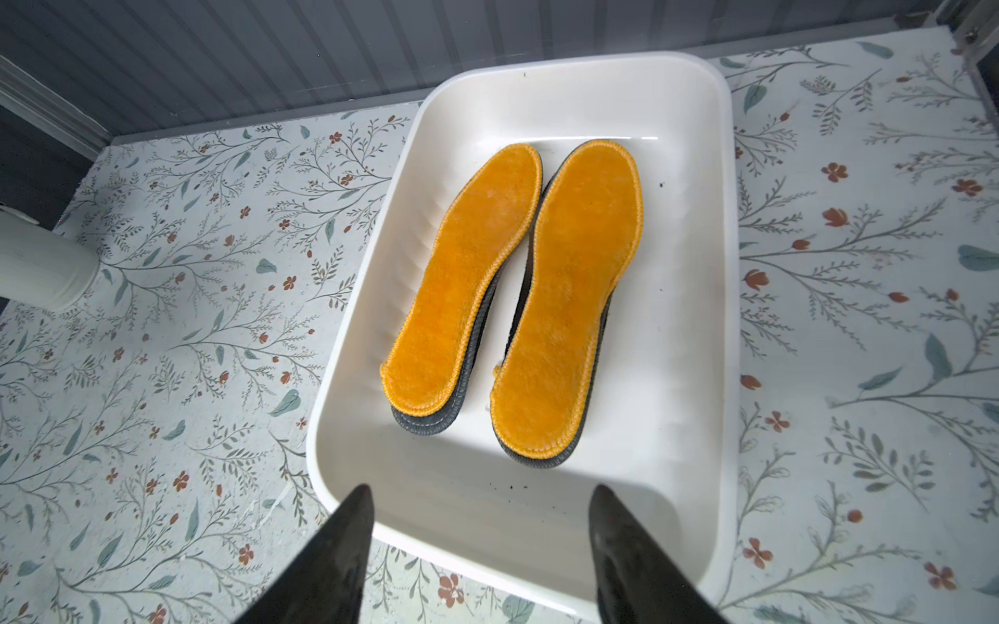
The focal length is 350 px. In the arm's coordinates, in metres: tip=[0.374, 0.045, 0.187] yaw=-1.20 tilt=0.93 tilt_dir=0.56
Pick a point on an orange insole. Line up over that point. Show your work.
Orange insole: pixel (588, 230)
Where the gripper would land: (543, 493)
Error right in the image ≈ 0.049 m
Error up in the image ≈ 0.172 m
Image right, in the arm's axes = (cos(yaw), sin(yaw)) = (cos(-1.20), sin(-1.20)) = (0.362, -0.932)
Image up, in the arm's axes = (-sin(yaw), cos(yaw)) = (0.932, 0.362)
Move = error right × image right + error up × image up = 0.049 × (0.362, -0.932) + 0.172 × (0.932, 0.362) = (0.178, 0.017) m
New position = tip + move = (0.374, 0.045) + (0.178, 0.017) = (0.552, 0.062) m
Length of the move = √(0.178² + 0.017²) = 0.179 m
Lined up before the move (within 0.02 m)? 0.179 ≥ 0.02, so no
